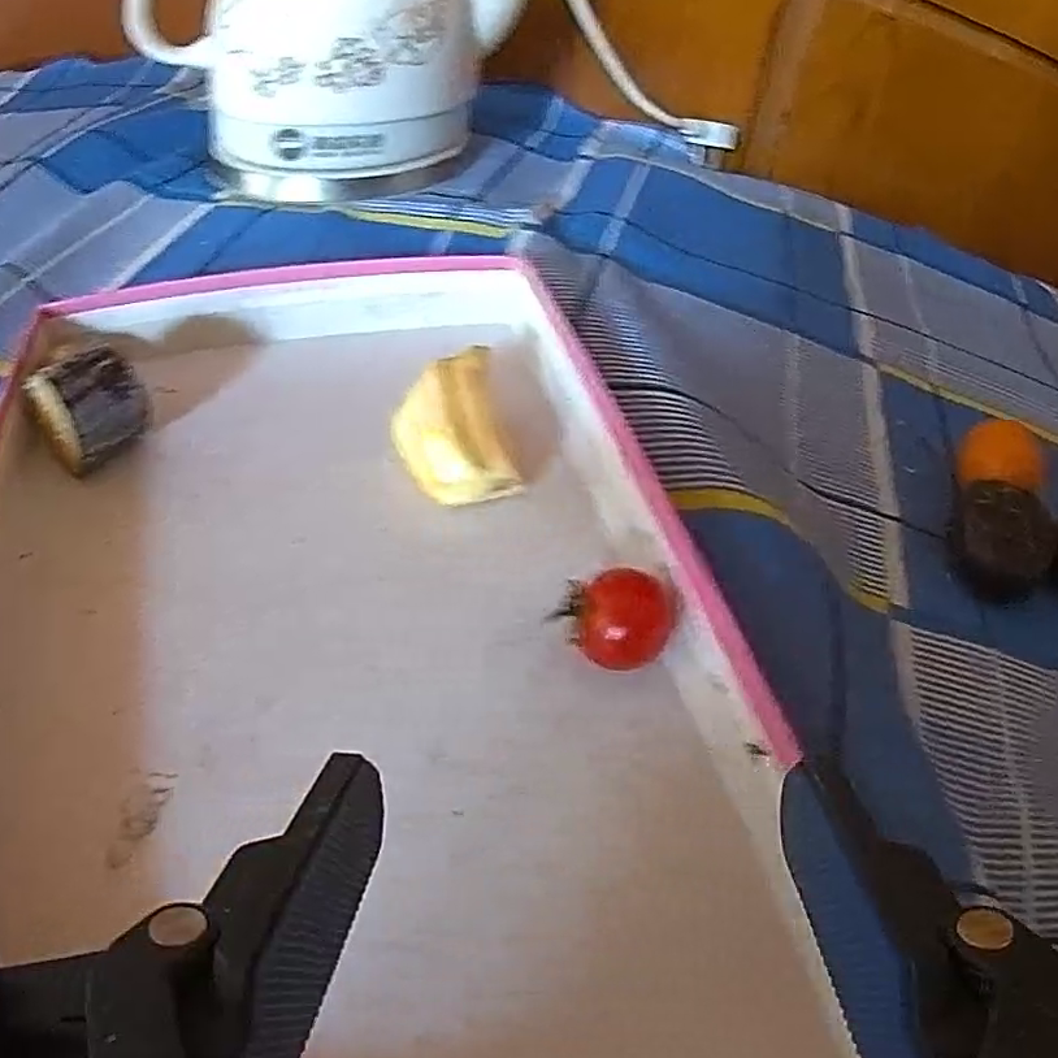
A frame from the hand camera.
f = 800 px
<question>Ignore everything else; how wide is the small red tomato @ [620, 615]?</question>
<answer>2.7 centimetres</answer>
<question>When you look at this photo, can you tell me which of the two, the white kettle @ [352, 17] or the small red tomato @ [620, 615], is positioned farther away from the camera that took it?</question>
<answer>the white kettle</answer>
